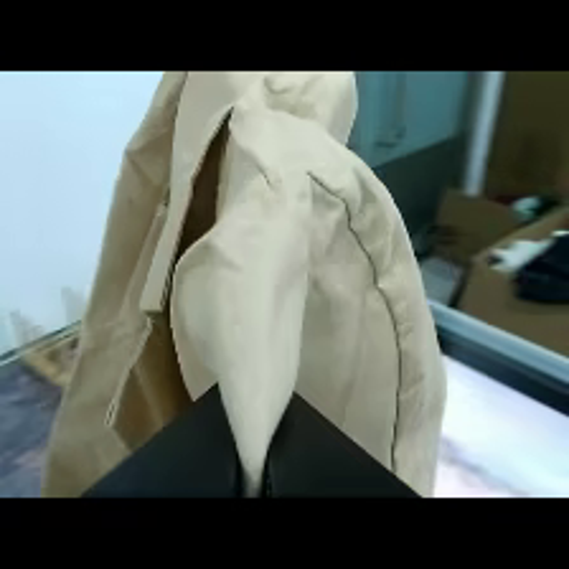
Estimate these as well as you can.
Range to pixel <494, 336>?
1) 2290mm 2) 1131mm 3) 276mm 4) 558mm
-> 2
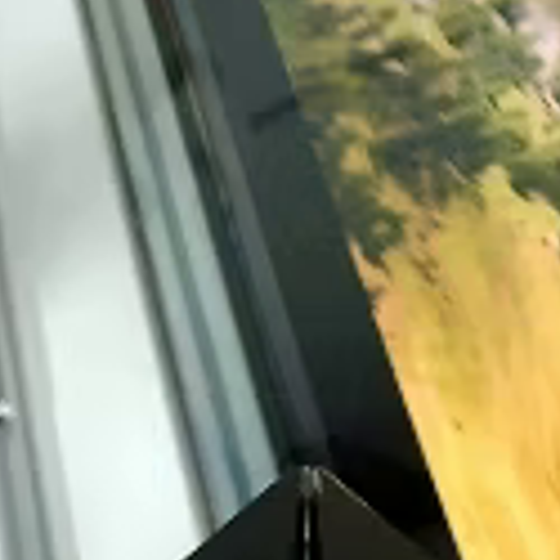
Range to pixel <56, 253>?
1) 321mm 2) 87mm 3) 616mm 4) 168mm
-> 3
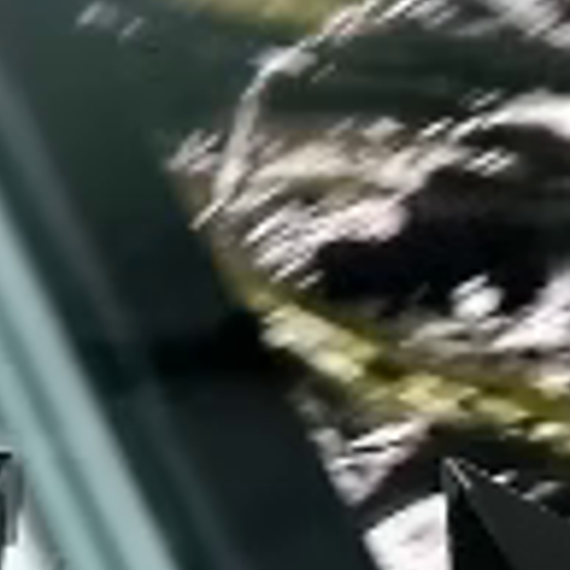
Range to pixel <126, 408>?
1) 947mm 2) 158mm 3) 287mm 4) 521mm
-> 4
